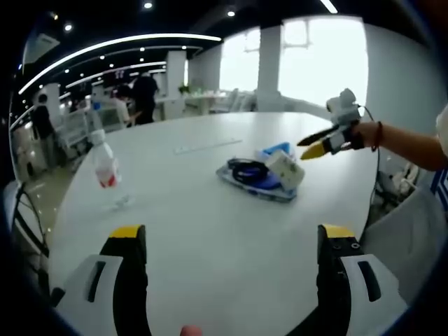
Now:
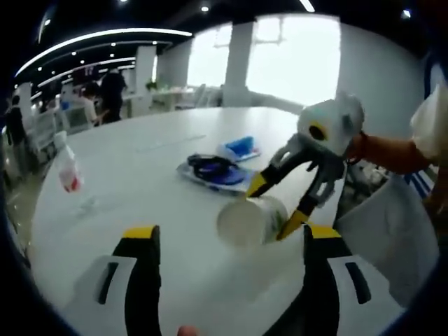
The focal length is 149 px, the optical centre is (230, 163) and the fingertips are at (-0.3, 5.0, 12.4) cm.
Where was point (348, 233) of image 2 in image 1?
[374, 243]
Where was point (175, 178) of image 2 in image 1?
[215, 180]
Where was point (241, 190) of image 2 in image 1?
[279, 194]
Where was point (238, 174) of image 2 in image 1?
[276, 179]
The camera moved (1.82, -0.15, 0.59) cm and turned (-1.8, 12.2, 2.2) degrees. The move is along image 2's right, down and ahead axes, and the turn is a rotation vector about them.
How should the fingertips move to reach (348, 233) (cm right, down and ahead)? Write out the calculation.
Match in image 1: (374, 243)
Lens distortion: too large to triangulate
Depth ≈ 19.3 cm
Right of the camera ≈ 22.9 cm
Down from the camera ≈ 13.4 cm
Offset = (right, down, depth) - fingertips = (22.9, 13.4, 19.3) - (-0.3, 5.0, 12.4) = (23.2, 8.4, 6.9) cm
Between the fingers? no
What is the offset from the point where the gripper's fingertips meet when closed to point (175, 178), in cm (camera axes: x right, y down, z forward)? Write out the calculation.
Match in image 1: (215, 180)
Lens distortion: small
Without the rotation = (215, 180) rotated by (1.8, -12.2, -2.2) degrees = (182, 177)
Disparity in x = 182 - 175 = 7 px, too small to triangulate
Depth ≈ 35.6 cm
Right of the camera ≈ -13.8 cm
Down from the camera ≈ 3.6 cm
Offset = (right, down, depth) - fingertips = (-13.8, 3.6, 35.6) - (-0.3, 5.0, 12.4) = (-13.5, -1.4, 23.2) cm
Between the fingers? no
